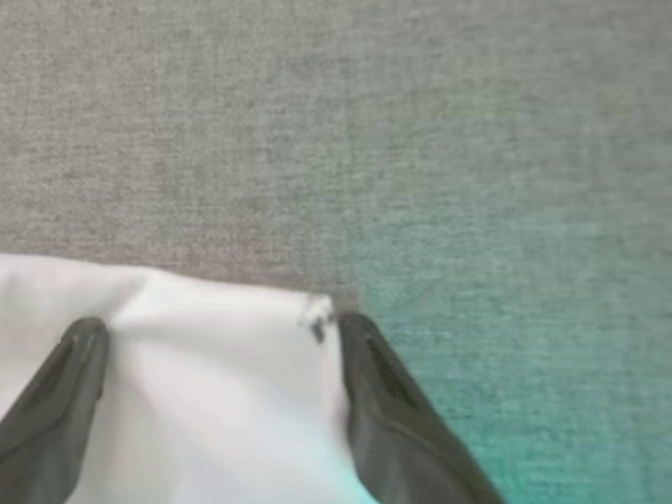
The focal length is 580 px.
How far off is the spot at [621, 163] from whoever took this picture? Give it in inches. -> 4.4 in.
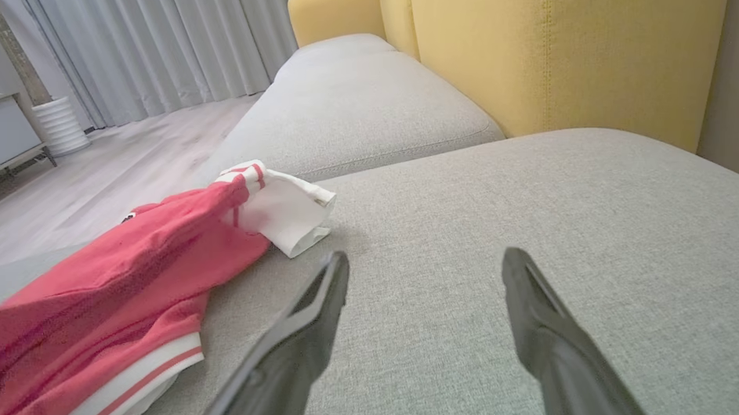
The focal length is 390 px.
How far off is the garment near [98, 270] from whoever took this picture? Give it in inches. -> 9.6 in.
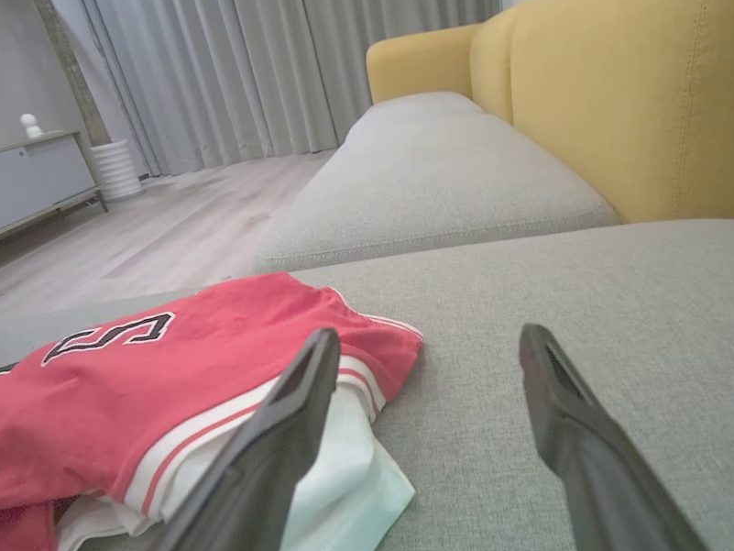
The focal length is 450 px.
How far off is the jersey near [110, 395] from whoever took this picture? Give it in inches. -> 8.7 in.
